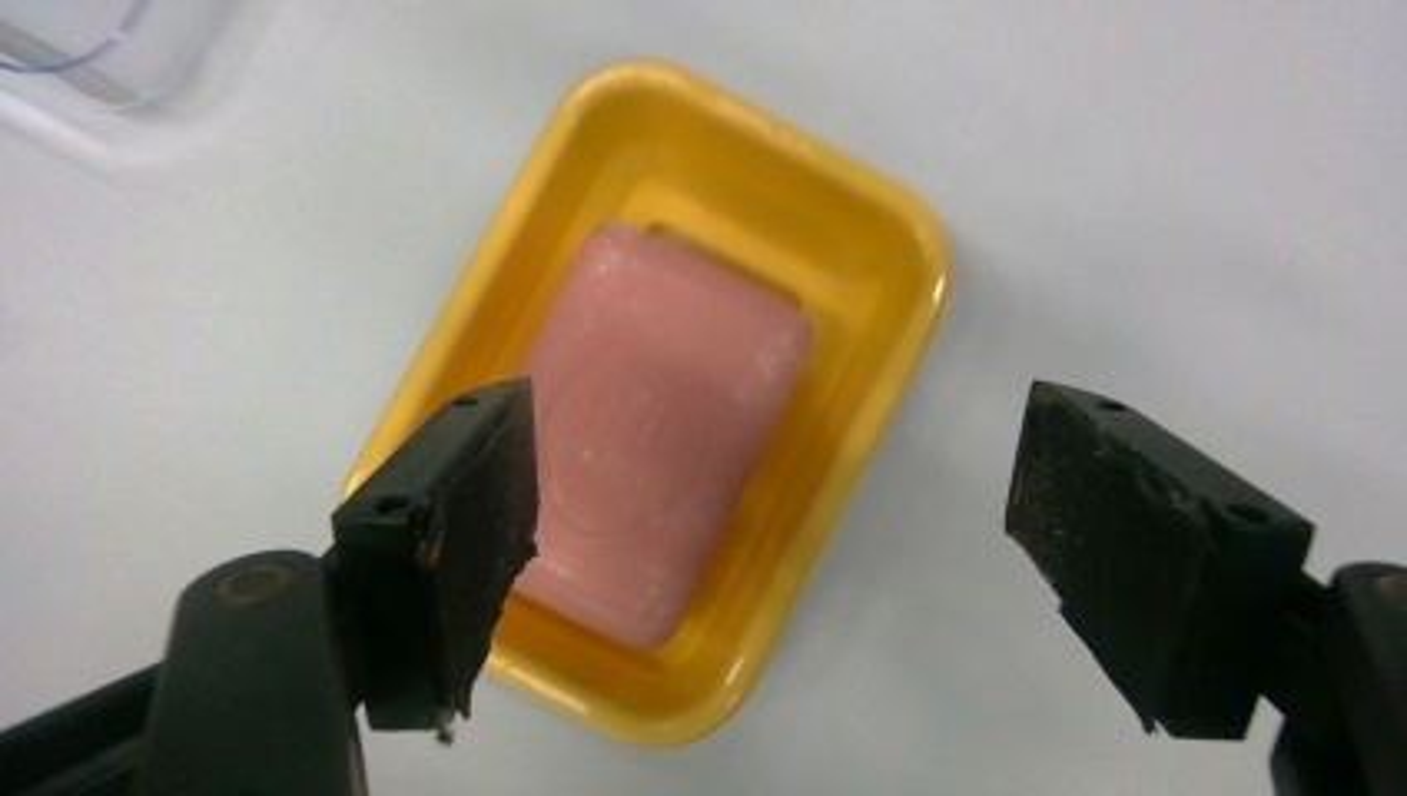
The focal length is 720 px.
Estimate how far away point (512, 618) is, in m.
0.150
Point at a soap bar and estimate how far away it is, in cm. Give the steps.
Location: (671, 346)
Endpoints: (545, 606), (715, 261)
Size in the image = √((715 - 545)² + (606 - 261)²) = 385 px
True size ≈ 7.7 cm
Depth = focal length · true size / size in the image = 720 · 7.7 / 385 = 14.4 cm
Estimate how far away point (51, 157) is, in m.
0.182
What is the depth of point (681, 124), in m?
0.158
